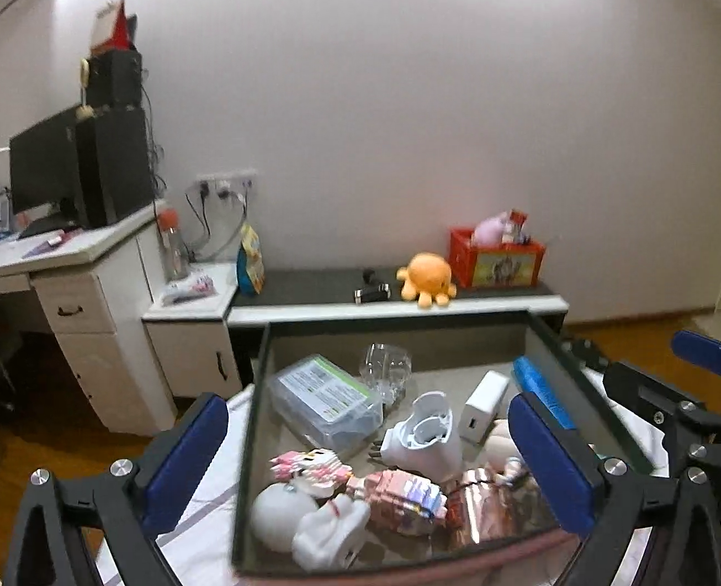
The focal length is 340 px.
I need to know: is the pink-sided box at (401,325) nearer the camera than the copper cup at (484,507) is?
no
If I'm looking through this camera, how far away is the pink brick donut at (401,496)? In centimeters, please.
~17 centimeters
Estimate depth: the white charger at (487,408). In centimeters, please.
~24 centimeters
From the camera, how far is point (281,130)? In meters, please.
~1.08 meters
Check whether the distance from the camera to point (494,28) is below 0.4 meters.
no
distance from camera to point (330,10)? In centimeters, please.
~88 centimeters
